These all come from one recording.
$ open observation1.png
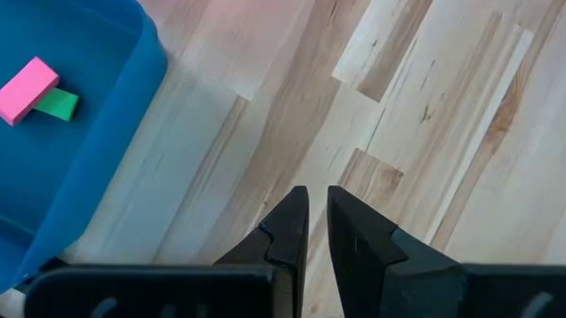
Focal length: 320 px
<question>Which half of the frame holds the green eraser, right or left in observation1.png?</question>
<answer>Left.</answer>
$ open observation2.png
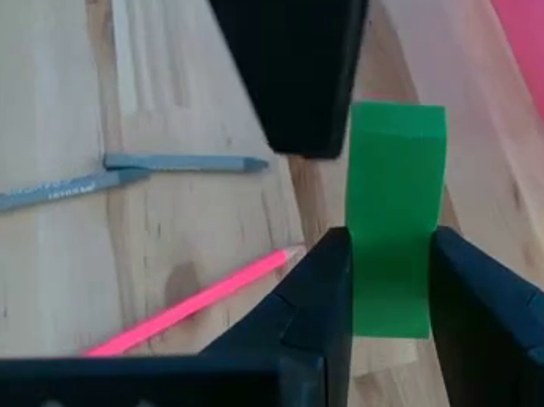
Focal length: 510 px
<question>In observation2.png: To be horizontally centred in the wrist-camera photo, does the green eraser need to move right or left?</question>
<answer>Left.</answer>
